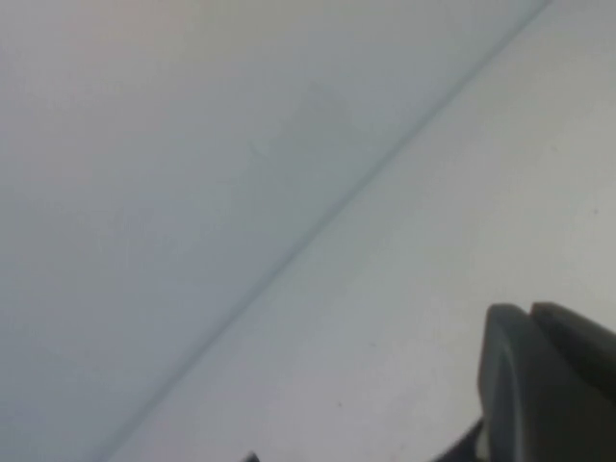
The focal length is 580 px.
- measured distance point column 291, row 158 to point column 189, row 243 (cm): 17.0
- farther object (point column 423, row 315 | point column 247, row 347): point column 247, row 347
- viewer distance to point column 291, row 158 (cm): 70.4
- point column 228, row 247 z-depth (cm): 75.1
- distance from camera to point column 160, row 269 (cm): 75.1
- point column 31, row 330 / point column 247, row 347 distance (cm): 28.1
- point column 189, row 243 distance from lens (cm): 74.0
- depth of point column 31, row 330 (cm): 76.1
